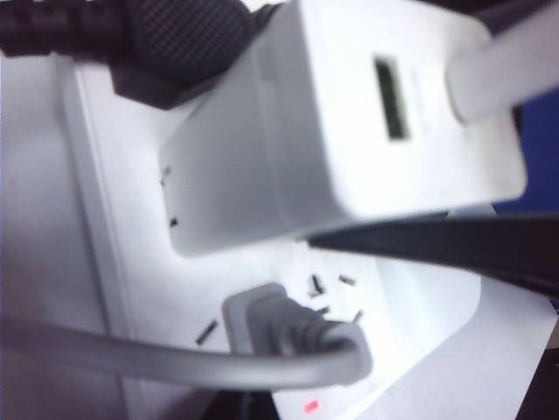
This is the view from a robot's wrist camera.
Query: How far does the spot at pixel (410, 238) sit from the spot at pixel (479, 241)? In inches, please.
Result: 0.5 in
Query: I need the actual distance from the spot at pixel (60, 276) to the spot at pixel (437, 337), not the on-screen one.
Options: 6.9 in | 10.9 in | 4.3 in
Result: 6.9 in
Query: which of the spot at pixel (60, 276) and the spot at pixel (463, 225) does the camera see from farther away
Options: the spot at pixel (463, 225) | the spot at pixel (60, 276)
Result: the spot at pixel (60, 276)
